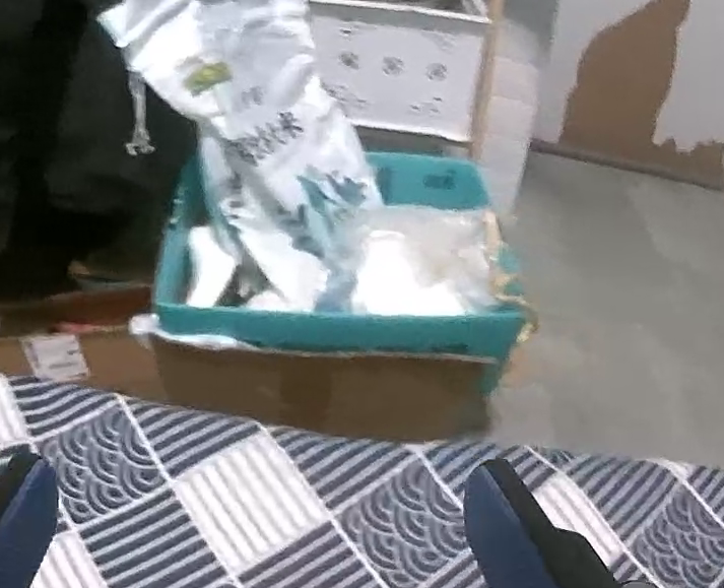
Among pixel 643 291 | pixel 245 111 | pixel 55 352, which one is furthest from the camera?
pixel 643 291

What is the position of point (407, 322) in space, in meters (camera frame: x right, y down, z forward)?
(0.041, 0.025, 0.556)

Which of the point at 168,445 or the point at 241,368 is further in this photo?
the point at 241,368

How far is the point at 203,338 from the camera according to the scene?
21.63 inches

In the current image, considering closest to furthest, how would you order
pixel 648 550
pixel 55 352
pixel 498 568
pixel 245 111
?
pixel 498 568 → pixel 648 550 → pixel 245 111 → pixel 55 352

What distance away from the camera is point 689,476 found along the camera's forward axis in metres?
0.408

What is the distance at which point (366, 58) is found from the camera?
2.319 ft

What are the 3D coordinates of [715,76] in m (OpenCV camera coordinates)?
(0.992, -0.583, 1.453)

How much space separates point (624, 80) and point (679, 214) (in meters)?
0.374

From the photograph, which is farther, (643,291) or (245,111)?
(643,291)

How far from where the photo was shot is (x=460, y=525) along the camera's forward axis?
384mm

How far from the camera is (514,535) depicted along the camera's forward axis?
0.310ft

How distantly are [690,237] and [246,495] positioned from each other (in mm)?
1414

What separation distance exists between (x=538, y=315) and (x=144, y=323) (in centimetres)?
79.1

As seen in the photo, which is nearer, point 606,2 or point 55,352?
point 55,352

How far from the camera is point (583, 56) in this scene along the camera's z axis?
146.7 cm

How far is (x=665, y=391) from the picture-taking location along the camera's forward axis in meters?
1.026

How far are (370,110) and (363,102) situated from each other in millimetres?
15

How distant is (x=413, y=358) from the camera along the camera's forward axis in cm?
58.8

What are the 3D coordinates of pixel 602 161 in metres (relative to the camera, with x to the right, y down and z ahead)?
(0.687, -0.366, 1.653)

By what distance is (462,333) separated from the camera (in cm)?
57.3

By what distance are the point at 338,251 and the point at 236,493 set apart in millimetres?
285

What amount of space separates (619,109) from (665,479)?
54.64 inches
